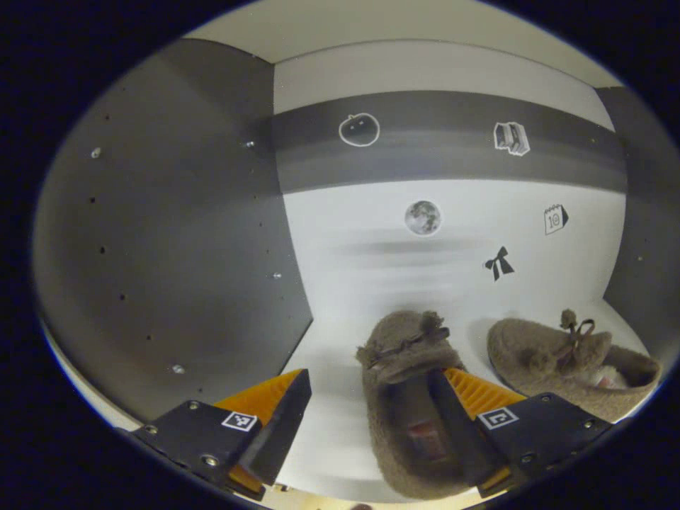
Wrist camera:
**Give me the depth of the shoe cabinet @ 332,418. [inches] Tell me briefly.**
That's 6.6 in.

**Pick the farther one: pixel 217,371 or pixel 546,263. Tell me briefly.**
It would be pixel 546,263.

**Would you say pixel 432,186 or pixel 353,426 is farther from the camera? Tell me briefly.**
Pixel 432,186, by depth.

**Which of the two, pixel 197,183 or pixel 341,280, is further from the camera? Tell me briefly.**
Farther: pixel 341,280

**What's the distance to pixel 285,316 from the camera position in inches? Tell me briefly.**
Somewhere near 10.1 in.

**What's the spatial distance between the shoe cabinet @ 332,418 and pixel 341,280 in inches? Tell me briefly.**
Roughly 7.5 in in a straight line.

